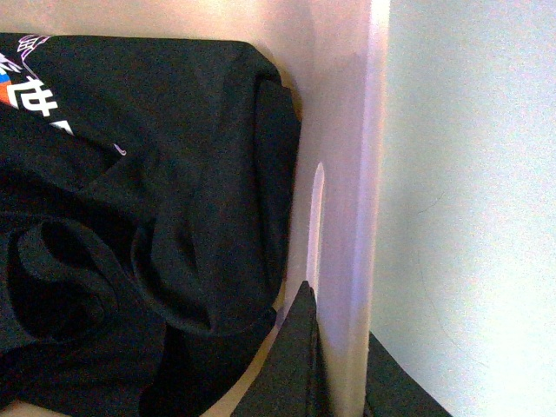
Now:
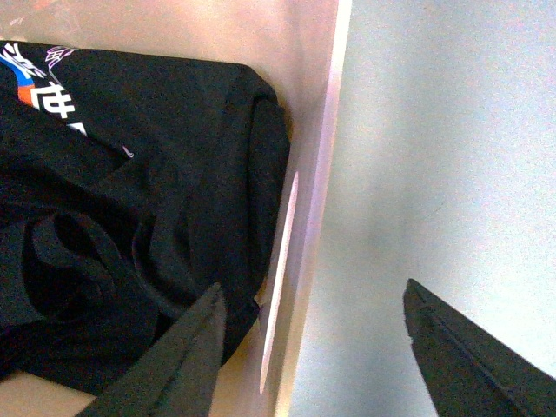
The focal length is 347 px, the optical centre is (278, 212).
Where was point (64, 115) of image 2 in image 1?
[46, 113]
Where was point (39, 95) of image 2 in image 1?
[17, 92]
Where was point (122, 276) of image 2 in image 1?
[121, 286]
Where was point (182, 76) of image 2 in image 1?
[175, 61]
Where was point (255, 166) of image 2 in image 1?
[263, 158]
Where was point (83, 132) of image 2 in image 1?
[69, 130]
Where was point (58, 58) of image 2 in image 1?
[31, 47]
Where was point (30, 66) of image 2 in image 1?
[3, 60]
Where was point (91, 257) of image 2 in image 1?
[86, 267]
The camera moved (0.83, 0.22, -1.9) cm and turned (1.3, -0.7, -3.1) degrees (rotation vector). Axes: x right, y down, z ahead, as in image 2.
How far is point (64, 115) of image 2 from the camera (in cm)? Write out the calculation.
Match in image 1: (46, 113)
Lens distortion: small
Without the rotation = (46, 113) rotated by (-1.3, 0.7, 3.1) degrees = (59, 110)
Disparity in x = 59 - 64 = -5 px, too small to triangulate
Depth by eye ≈ 24.9 cm
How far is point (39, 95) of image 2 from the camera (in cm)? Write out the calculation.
Match in image 1: (17, 92)
Lens distortion: small
Without the rotation = (17, 92) rotated by (-1.3, 0.7, 3.1) degrees = (32, 88)
Disparity in x = 32 - 39 = -7 px, too small to triangulate
Depth by eye ≈ 24.8 cm
